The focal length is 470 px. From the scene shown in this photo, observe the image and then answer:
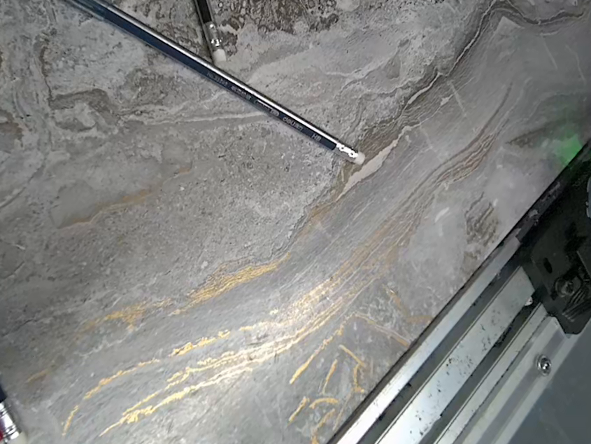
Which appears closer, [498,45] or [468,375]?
[468,375]

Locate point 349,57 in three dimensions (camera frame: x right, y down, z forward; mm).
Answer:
(30, -90, 280)

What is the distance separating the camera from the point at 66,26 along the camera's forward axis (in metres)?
0.207

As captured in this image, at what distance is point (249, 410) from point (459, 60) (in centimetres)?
24.7

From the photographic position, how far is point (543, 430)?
12.45 inches

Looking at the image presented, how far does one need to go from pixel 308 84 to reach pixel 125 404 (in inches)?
7.09

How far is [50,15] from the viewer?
0.671ft

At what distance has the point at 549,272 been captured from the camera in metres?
0.329

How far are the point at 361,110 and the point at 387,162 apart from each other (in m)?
0.033

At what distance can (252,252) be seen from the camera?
0.238m

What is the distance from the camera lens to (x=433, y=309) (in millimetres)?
289

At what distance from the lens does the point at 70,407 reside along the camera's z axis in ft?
0.626

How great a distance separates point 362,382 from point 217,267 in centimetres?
10.3

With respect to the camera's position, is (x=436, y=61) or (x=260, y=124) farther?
(x=436, y=61)

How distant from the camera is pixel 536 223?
340 mm

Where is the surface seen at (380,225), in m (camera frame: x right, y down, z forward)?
(0.048, 0.002, 0.278)
